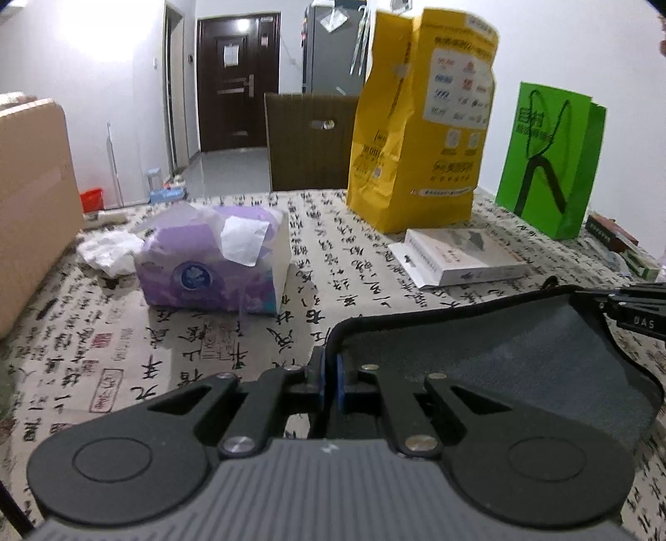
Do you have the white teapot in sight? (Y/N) N
